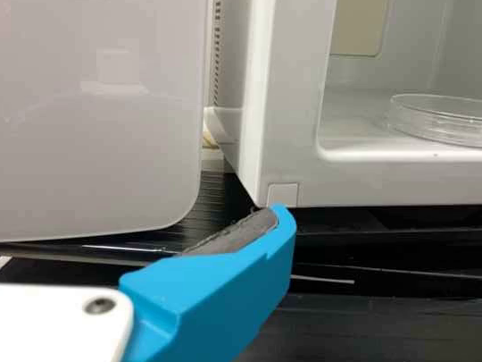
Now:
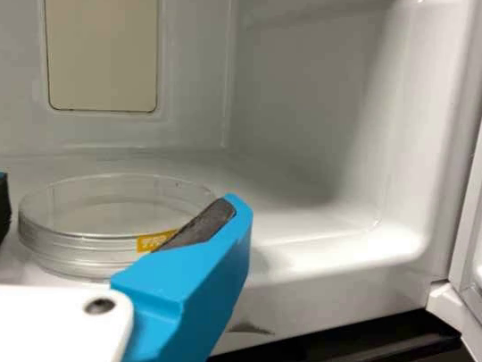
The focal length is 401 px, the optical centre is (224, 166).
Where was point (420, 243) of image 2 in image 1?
out of view
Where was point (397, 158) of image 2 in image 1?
out of view
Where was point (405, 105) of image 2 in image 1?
out of view
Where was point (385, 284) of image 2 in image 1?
out of view
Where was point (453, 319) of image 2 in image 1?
out of view
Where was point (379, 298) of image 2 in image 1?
out of view
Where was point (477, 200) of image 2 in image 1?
out of view
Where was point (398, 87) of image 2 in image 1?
out of view
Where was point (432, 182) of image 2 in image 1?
out of view
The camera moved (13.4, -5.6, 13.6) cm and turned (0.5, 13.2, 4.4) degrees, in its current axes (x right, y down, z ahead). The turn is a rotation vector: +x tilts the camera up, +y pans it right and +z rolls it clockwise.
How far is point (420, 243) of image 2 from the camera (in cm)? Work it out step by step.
Match in image 1: out of view, so can't triangulate
Estimated depth ~ 17.2 cm
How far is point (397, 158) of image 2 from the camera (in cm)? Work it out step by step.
Match in image 1: out of view, so can't triangulate
Estimated depth ~ 18.2 cm
